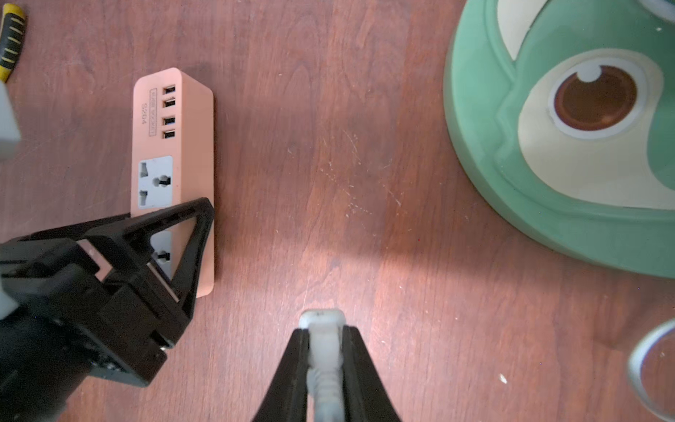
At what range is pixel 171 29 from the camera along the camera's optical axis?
214 millimetres

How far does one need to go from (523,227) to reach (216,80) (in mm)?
252

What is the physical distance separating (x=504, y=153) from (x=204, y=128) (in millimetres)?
211

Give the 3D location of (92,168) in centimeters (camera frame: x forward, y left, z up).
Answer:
(22.6, 23.7, 3.8)

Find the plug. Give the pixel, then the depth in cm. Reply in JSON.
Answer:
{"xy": [321, 320], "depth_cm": 8.7}

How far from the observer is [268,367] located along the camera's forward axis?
19.4 centimetres

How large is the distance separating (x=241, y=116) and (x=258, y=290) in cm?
13.5

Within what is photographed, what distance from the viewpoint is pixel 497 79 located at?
143mm

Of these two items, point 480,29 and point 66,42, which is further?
point 66,42

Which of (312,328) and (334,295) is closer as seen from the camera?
(312,328)

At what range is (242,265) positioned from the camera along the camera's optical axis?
199 mm

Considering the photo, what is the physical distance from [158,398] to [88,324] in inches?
5.92

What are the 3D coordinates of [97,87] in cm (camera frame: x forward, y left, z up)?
(22.7, 23.6, 11.3)

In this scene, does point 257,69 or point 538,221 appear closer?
point 538,221

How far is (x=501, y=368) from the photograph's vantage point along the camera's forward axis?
0.167 meters

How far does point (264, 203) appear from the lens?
0.643ft

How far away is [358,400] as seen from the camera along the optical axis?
6.3 cm

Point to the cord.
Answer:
(326,397)

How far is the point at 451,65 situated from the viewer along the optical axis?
5.97 inches
